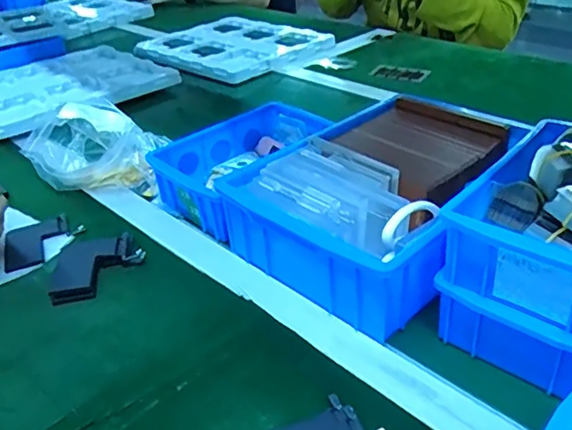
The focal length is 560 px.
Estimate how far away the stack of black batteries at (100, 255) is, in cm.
53.9
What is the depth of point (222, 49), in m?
1.139
